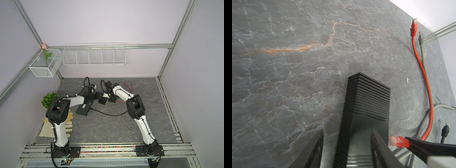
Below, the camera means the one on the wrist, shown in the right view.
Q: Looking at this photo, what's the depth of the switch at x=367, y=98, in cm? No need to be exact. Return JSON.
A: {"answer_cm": 12}
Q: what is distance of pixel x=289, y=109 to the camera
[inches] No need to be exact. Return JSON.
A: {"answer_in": 4}
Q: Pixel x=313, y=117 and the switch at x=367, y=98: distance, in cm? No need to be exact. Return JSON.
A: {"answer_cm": 7}
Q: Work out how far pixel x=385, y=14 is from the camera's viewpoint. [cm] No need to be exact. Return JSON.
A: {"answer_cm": 24}
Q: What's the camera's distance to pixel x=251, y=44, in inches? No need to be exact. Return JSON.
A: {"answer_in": 4}
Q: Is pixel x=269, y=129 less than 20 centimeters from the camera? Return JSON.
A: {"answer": true}
